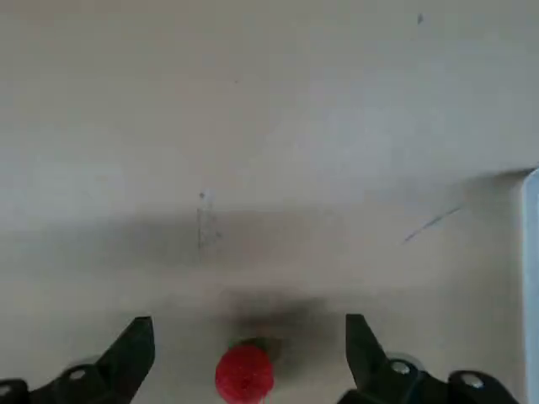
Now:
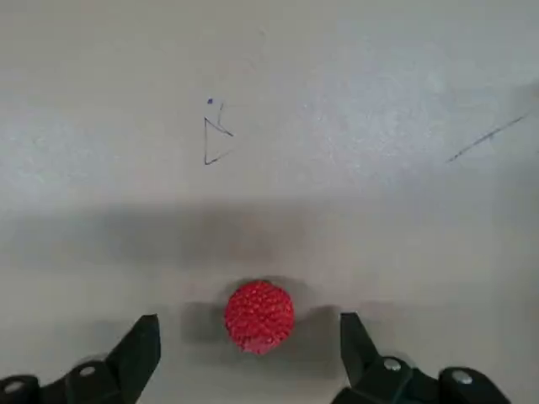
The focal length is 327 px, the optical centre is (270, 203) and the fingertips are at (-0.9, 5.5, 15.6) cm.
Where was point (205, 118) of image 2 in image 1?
[197, 208]
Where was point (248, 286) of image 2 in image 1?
[234, 355]
